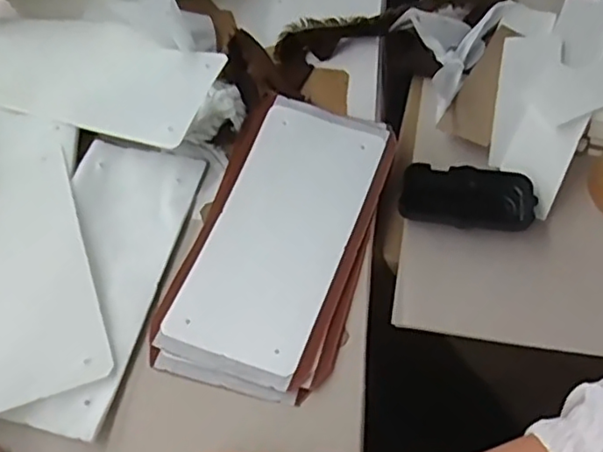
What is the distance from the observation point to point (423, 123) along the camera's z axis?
1.916 ft

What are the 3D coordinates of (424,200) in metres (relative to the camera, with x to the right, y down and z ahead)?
(0.107, -0.022, 0.537)

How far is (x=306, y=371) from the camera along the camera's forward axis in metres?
0.449

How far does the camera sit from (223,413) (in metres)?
0.445

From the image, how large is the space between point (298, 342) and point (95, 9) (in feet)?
1.419

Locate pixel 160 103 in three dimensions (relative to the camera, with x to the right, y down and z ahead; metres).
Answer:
(-0.130, -0.113, 0.572)

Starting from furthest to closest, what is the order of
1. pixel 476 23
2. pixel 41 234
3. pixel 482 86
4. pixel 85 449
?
1. pixel 476 23
2. pixel 482 86
3. pixel 41 234
4. pixel 85 449

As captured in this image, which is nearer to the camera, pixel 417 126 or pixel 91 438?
pixel 91 438

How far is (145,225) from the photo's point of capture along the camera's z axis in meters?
0.525

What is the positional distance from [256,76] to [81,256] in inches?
9.25

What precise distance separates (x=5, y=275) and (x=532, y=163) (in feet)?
1.463

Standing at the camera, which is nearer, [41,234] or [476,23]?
[41,234]

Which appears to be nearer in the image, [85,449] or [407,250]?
[85,449]

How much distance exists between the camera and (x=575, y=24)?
23.75 inches

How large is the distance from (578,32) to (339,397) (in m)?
0.412

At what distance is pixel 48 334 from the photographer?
1.540 feet

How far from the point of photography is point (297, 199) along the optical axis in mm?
535

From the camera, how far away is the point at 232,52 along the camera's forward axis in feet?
1.991

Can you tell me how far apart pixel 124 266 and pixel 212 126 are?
15.0cm

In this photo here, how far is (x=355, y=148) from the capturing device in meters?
0.551

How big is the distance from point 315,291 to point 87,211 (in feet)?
0.679

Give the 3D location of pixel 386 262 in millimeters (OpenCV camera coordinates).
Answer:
(73, 31, 526)

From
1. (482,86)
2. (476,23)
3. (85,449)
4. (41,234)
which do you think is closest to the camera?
(85,449)
